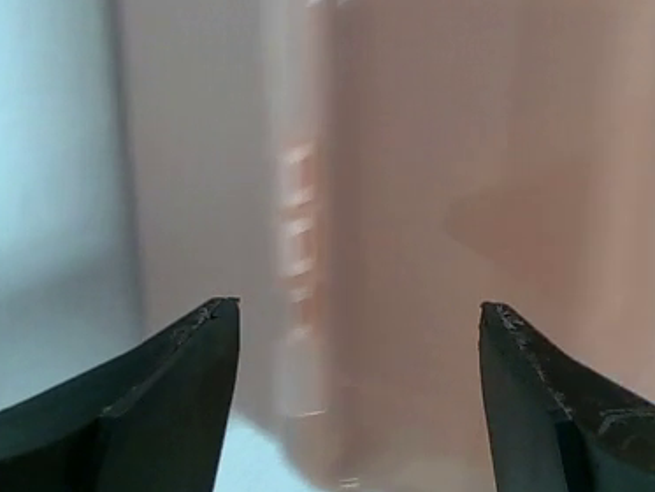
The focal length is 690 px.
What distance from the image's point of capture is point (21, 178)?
0.779 feet

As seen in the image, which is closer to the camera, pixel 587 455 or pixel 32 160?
pixel 587 455

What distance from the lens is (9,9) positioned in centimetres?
22.2

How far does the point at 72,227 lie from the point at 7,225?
23 mm

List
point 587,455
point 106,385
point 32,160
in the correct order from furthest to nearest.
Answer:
point 32,160 → point 106,385 → point 587,455

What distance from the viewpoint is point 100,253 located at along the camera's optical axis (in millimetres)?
267

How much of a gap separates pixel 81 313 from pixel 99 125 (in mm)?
70

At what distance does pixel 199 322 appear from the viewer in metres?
0.128

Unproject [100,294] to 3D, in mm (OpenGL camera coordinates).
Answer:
(-86, -18, -271)

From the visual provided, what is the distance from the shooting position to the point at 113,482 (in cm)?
8.5

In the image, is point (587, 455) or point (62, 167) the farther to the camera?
point (62, 167)

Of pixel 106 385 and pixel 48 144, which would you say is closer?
pixel 106 385

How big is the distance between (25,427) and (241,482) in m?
0.292

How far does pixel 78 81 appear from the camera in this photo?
24.4cm

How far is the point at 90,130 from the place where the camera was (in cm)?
25.2

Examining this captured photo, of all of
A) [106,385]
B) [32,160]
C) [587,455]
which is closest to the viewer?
[587,455]

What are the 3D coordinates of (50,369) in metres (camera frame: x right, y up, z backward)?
(-0.101, -0.045, -0.262)

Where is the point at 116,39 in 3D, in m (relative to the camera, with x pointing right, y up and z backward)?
(-0.075, 0.074, -0.251)

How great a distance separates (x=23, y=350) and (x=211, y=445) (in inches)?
5.90

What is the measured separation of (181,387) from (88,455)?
3.3 cm

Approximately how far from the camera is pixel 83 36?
242mm

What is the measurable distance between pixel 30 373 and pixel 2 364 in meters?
0.012

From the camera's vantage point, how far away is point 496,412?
12.1cm
